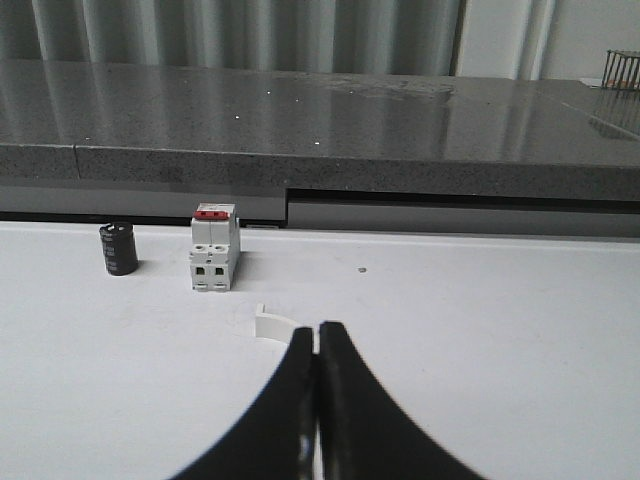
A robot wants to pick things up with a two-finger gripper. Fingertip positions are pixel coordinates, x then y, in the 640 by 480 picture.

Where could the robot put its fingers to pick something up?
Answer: [[249, 312], [294, 342]]

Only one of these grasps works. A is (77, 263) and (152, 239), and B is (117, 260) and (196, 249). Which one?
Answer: A

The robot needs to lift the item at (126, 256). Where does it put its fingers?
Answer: [[78, 260], [159, 250]]

